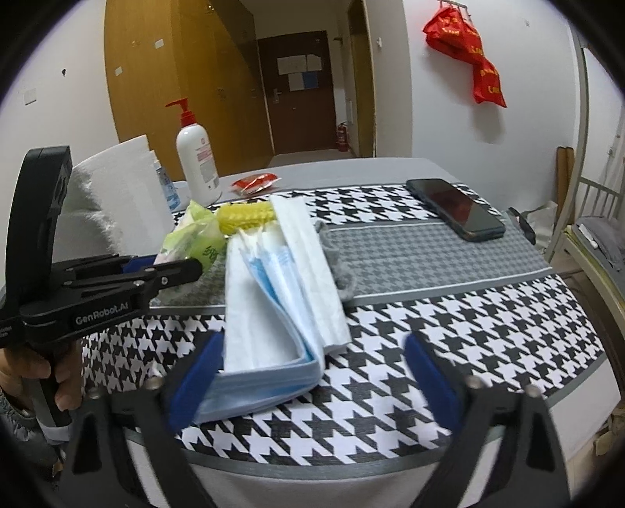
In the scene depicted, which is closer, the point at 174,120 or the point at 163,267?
the point at 163,267

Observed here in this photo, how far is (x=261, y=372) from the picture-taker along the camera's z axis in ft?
0.337

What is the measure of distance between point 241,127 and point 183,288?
246.6cm

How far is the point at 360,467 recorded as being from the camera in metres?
0.095

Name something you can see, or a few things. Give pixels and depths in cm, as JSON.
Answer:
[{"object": "door", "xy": [301, 90], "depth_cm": 291.7}]

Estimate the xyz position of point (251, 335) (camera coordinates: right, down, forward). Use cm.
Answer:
(-4.0, 4.5, 14.8)

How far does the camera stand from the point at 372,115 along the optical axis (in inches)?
88.15

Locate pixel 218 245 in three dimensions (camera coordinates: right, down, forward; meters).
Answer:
(-0.078, -0.017, 0.188)

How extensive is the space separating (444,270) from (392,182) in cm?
22.5

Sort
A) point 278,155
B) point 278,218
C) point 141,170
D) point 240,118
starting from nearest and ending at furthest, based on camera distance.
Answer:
point 278,218, point 141,170, point 240,118, point 278,155

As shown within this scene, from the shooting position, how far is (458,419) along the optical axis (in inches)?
2.08

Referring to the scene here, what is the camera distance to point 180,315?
19.5 centimetres

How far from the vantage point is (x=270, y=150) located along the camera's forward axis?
11.070ft

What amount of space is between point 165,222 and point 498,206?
1.859 meters

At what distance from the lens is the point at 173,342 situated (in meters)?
0.173

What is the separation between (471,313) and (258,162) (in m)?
2.951

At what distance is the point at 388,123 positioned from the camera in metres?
1.407

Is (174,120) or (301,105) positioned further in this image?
(301,105)
